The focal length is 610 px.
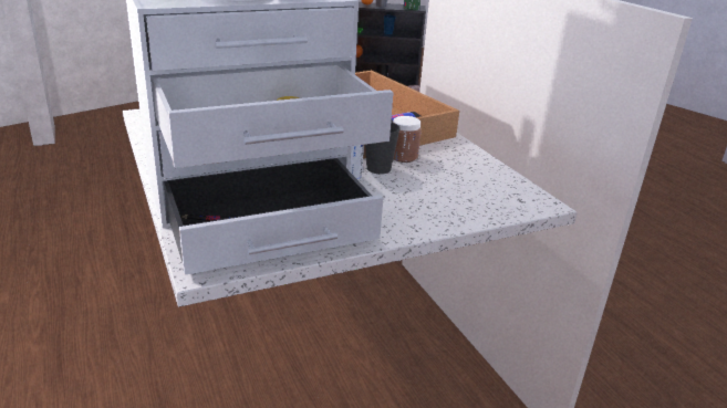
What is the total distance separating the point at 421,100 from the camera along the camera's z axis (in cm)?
169.3

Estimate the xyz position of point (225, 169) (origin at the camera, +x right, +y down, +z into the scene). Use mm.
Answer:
(-258, -64, 1126)

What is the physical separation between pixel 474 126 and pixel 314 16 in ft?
2.84

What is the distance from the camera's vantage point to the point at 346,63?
1.17m

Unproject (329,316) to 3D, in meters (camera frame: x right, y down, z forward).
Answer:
(-0.119, 0.389, 2.099)

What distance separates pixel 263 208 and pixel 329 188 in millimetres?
161

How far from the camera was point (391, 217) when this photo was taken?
4.033 feet

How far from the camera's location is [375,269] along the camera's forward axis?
236.8cm

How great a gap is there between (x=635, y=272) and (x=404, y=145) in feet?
4.82

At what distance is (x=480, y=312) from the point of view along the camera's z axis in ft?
6.38

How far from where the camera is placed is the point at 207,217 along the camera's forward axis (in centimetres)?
114.9

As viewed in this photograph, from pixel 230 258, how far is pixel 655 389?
1.49 metres

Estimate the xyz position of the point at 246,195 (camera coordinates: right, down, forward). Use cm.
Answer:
(-23.9, -1.8, 122.8)

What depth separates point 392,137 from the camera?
135.5 centimetres

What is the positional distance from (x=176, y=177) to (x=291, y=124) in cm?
29.1

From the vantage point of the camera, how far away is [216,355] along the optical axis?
189.8 centimetres

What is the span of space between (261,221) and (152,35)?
0.35m

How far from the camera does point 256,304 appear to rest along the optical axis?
213.2cm
